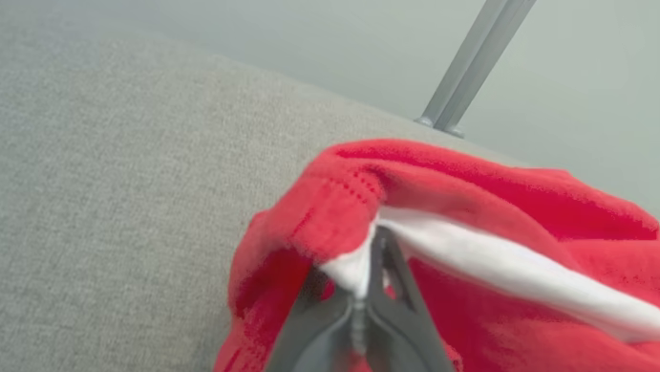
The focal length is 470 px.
Query: At what distance from the camera does pixel x=295, y=69 appear (cm)? No need to be exact.
Result: 73 cm.
Query: depth of pixel x=189, y=72
(Unit: cm) No need to be exact.
Result: 35 cm.
Query: Estimate the camera's range to pixel x=590, y=214. (Unit: cm) No need to be exact.
Result: 18 cm.
Query: Which is closer to the camera if you compare pixel x=279, y=32 and pixel x=85, y=317?
Result: Pixel x=85, y=317.
